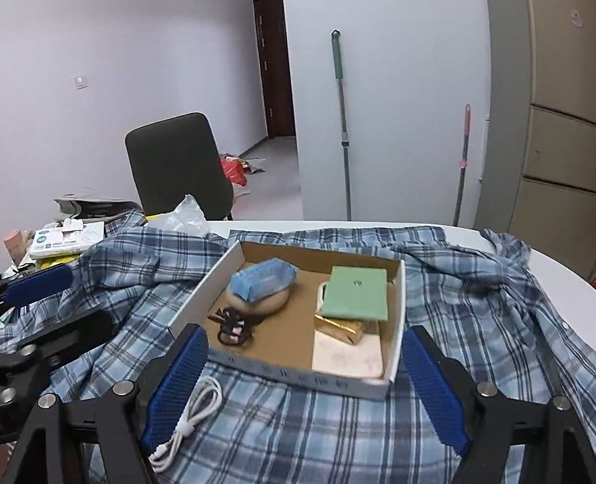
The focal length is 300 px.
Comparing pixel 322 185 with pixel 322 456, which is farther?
pixel 322 185

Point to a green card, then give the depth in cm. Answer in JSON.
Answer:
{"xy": [356, 293], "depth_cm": 32.3}

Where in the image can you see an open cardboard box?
[395, 312]

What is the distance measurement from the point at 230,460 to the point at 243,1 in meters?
4.339

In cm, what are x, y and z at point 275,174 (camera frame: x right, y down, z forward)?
(-23.0, -68.1, 291.5)

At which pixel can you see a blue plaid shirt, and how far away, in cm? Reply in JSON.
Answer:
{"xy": [327, 456], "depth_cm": 20.5}

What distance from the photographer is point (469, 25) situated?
0.872 metres

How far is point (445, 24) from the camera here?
0.912 m

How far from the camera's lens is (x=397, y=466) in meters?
0.188

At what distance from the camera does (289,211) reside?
2.225m

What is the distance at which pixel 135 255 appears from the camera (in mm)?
402

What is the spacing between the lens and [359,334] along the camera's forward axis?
0.955 ft

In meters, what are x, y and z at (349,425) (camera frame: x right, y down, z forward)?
(0.047, 0.168, 0.230)

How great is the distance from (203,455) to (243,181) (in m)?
2.524

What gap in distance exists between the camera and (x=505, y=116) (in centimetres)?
87.4

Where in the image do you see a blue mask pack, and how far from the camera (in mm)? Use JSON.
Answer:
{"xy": [263, 281], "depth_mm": 337}

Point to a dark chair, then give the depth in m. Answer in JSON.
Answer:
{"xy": [179, 166], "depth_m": 1.056}

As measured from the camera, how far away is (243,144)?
351.0 cm

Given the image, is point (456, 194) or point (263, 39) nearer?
point (456, 194)

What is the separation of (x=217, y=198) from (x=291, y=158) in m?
2.225

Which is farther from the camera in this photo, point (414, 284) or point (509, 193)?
point (509, 193)

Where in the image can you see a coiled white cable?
[188, 418]

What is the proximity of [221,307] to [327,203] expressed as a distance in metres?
1.259
